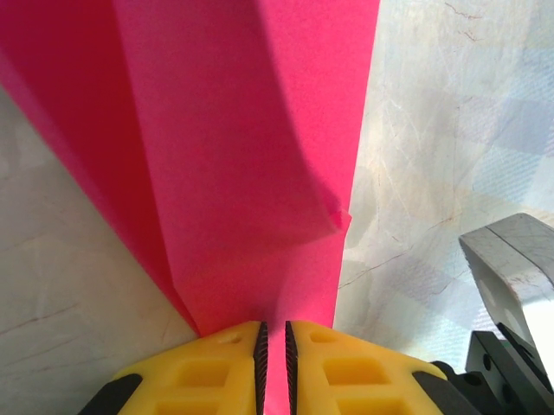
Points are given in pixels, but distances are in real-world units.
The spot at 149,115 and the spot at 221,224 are 2.6 cm apart.
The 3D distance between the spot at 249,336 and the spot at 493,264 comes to 7.5 cm.
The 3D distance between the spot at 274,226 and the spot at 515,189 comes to 22.7 cm.
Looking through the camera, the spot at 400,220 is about 12.9 cm away.
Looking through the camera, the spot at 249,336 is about 7.7 cm away.
